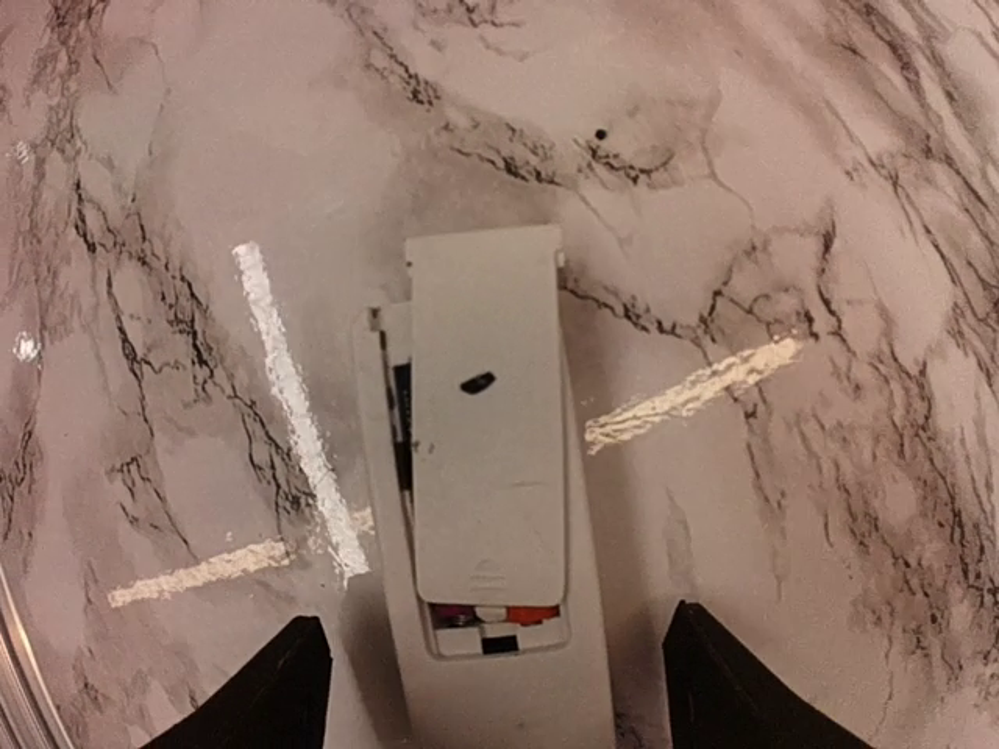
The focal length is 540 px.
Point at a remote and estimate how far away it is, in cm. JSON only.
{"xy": [500, 696], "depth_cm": 7.9}
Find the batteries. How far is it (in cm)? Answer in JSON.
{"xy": [523, 615], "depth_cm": 8.1}
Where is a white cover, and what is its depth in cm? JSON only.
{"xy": [486, 423], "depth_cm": 8.3}
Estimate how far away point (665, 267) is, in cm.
10.5
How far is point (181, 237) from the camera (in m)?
0.117
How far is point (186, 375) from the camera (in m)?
0.113
